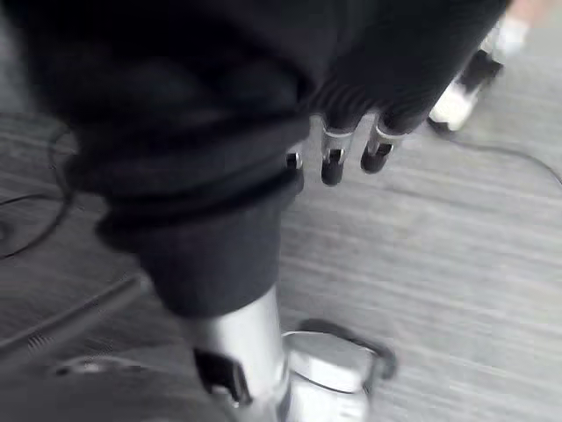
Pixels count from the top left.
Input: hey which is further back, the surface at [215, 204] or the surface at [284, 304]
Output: surface at [284, 304]
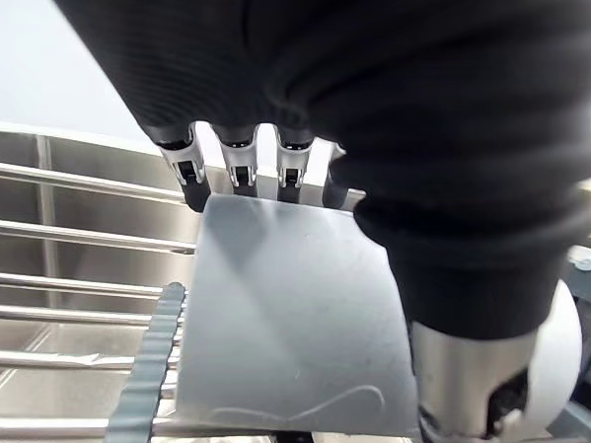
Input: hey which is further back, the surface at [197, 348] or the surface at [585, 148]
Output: surface at [197, 348]
